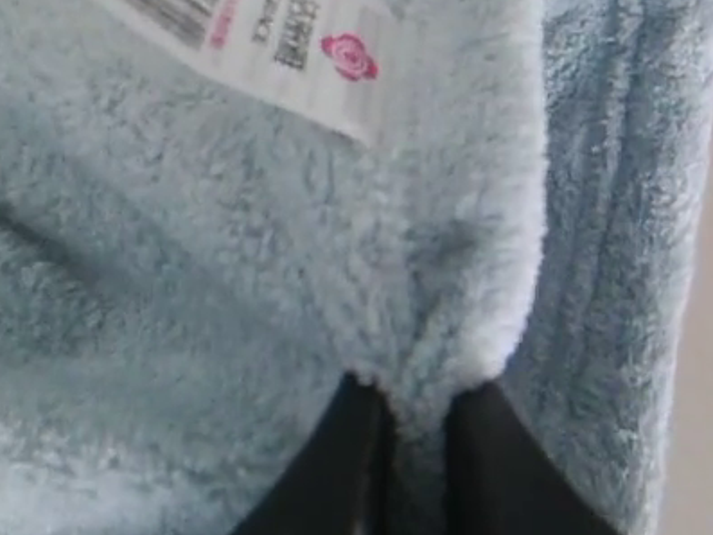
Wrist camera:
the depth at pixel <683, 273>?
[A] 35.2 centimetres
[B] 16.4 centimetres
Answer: B
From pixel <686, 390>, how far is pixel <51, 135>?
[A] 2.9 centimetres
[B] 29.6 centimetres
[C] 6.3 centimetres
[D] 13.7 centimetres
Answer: D
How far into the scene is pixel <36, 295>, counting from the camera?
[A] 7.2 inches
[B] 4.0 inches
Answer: A
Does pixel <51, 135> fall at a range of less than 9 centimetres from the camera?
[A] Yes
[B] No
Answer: B
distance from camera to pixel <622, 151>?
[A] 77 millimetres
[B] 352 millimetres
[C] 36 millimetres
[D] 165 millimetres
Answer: D
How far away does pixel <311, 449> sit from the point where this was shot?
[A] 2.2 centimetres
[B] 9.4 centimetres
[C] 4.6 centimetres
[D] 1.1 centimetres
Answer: B
